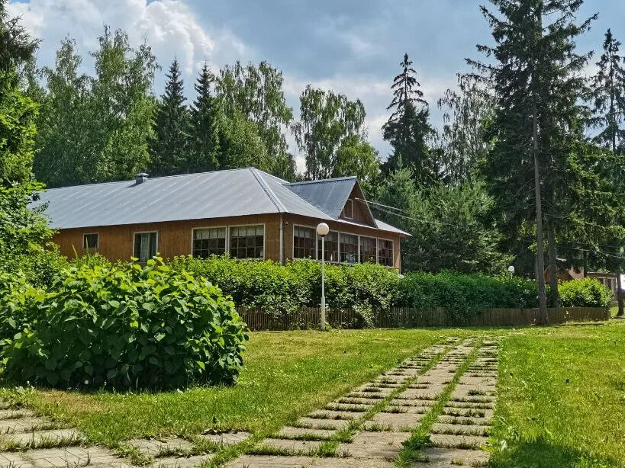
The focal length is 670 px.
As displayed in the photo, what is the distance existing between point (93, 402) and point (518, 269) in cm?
4314

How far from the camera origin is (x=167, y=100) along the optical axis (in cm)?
5515

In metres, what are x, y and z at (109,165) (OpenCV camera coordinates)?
(-15.64, -5.41, 52.89)

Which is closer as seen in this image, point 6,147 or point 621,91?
point 6,147

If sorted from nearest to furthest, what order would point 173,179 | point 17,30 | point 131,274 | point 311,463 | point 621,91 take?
point 311,463 → point 131,274 → point 17,30 → point 173,179 → point 621,91

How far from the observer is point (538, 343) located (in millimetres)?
16659

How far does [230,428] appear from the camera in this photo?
5.50m

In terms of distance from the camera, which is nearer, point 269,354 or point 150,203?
point 269,354

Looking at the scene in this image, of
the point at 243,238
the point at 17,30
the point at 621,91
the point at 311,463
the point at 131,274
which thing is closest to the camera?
the point at 311,463

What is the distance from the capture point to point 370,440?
5233mm

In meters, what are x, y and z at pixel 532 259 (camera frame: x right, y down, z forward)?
(13.99, 1.63, 41.59)

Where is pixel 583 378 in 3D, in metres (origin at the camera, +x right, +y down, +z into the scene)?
(3.90, 2.08, 9.45)

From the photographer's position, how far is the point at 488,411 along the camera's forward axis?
6.61 meters

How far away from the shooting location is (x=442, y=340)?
17054 millimetres

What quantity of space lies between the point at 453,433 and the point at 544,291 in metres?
28.0

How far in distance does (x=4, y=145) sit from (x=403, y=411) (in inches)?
687

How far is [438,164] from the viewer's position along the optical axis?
184ft

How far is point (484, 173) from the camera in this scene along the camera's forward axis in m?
32.7

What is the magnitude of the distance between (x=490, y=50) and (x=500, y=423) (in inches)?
1160

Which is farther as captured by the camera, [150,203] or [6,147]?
[150,203]

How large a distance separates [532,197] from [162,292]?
27.1 metres

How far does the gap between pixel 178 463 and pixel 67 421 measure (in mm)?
1518

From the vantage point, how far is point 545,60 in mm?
31113
